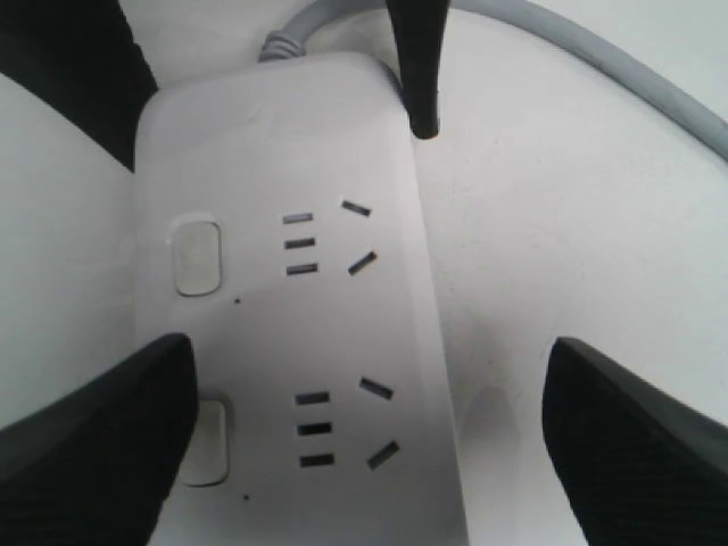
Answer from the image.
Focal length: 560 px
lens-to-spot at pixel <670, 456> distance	77 mm
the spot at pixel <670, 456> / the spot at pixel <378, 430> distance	54 mm
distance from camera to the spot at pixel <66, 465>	73 mm
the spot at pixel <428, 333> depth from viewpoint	118 mm
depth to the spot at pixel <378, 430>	114 mm
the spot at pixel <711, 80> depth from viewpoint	149 mm
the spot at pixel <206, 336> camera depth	121 mm
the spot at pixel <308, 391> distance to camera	117 mm
